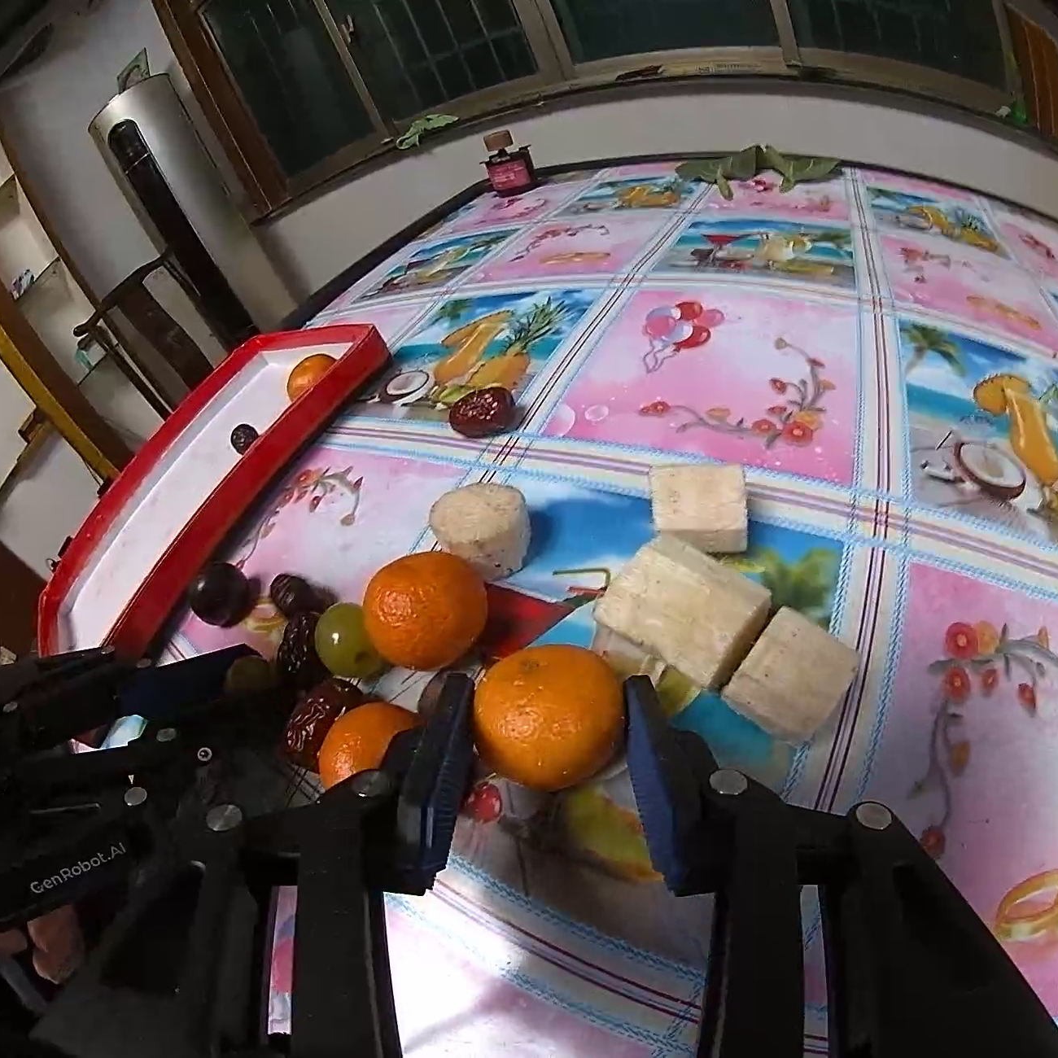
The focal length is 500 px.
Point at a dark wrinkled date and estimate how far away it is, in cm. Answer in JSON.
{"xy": [483, 413], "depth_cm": 19.9}
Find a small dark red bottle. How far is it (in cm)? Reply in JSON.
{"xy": [511, 170], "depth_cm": 46.8}
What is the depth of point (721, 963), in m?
0.043
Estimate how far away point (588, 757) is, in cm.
10.0
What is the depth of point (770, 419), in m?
0.171
